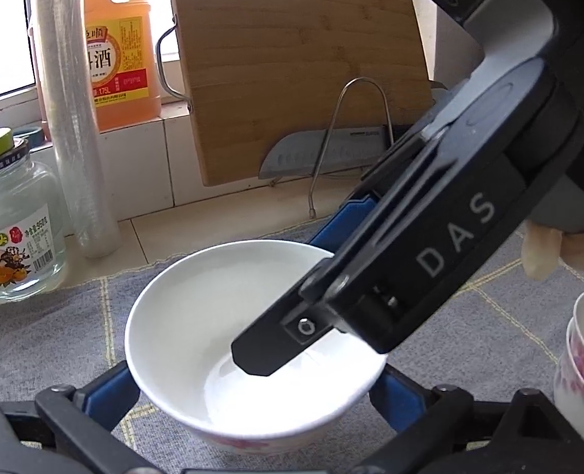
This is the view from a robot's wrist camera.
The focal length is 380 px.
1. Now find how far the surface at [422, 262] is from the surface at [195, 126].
Looks like 31.1 cm.
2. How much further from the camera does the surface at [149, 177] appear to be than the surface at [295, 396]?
It's 25.5 cm deeper.
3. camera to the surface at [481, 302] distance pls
I'd say 29.9 cm.
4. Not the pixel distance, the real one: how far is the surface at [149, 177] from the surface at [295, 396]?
Somewhere around 33.0 cm.
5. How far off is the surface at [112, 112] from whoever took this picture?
35.8 cm.
